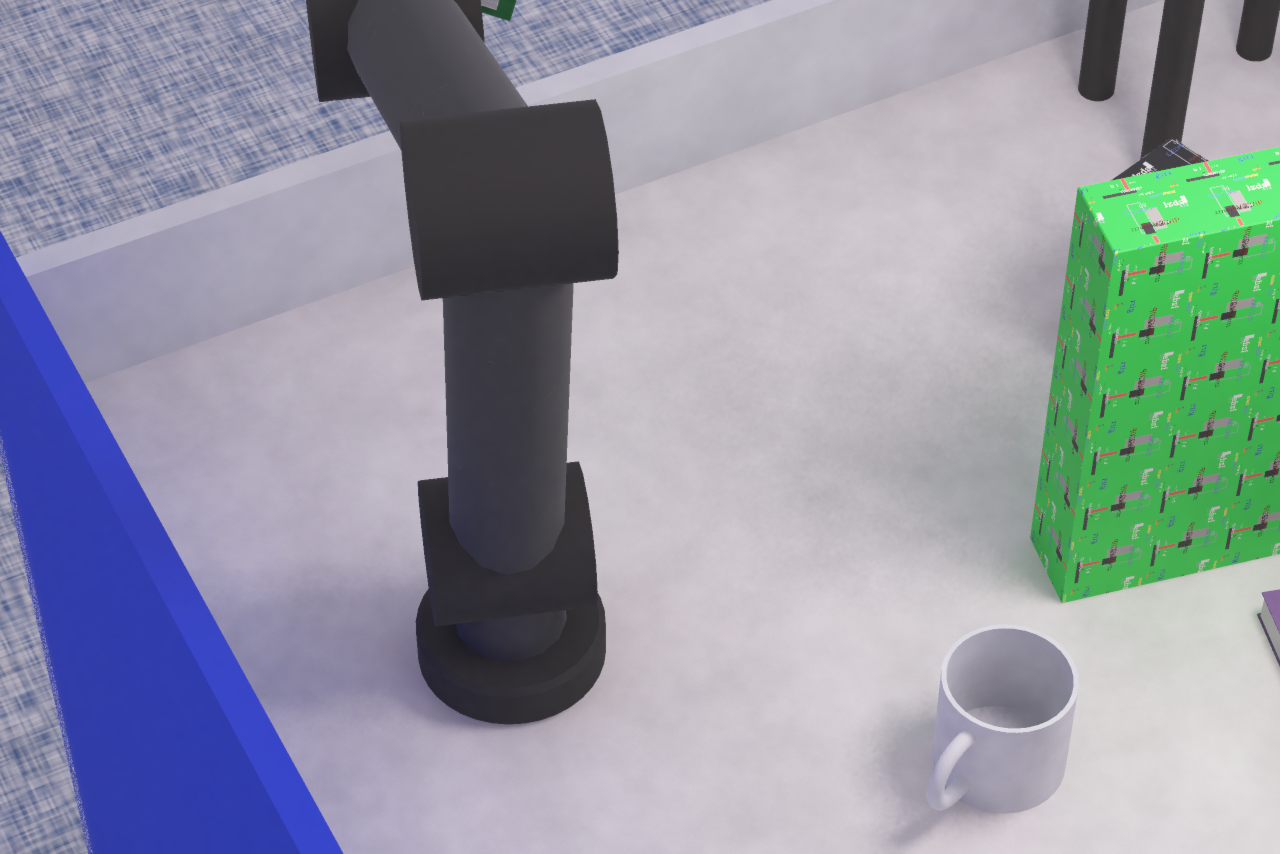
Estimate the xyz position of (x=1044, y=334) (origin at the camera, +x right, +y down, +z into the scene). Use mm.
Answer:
(276, -63, 2191)

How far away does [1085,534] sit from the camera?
1983 mm

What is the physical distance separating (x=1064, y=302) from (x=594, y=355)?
395mm

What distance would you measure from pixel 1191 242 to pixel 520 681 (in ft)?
1.579

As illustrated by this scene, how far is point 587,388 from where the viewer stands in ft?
7.076

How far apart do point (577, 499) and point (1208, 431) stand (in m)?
0.387

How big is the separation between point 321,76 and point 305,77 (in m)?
1.533

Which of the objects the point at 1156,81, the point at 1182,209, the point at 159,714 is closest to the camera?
the point at 1182,209

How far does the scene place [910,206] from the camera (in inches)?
89.63

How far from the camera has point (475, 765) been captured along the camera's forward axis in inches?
76.55

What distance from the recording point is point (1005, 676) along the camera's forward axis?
194.8cm

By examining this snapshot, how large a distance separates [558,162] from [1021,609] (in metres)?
0.605

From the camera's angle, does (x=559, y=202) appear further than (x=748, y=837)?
No

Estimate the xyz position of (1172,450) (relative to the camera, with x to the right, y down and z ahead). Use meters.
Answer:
(0.323, 0.014, 1.947)

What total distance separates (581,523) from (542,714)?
5.55 inches

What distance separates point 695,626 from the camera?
79.43 inches

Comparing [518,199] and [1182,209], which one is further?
[1182,209]

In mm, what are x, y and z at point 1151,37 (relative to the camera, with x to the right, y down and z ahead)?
(383, -292, 2401)

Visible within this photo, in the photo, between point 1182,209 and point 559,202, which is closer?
point 559,202

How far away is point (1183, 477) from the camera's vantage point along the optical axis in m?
1.969

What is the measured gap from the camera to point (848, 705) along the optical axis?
6.480 ft

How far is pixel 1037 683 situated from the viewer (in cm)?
194.1

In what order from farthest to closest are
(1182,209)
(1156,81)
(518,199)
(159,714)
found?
(1156,81) > (159,714) > (1182,209) > (518,199)
